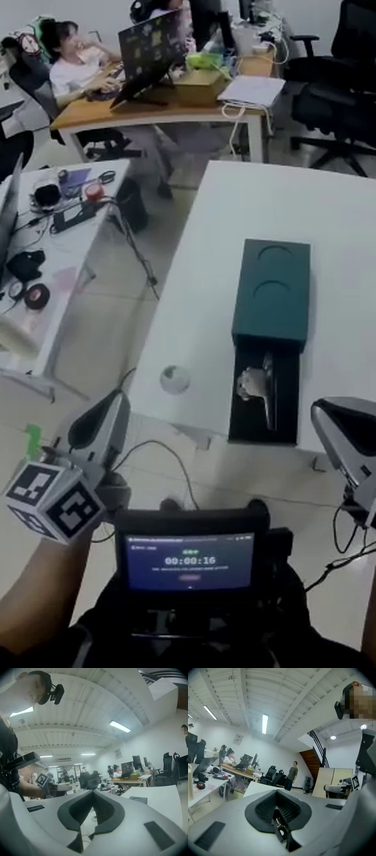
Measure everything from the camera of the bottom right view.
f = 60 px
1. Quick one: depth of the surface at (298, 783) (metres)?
4.71m.
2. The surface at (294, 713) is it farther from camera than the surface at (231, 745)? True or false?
False.
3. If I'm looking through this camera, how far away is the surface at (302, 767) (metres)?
4.93m.
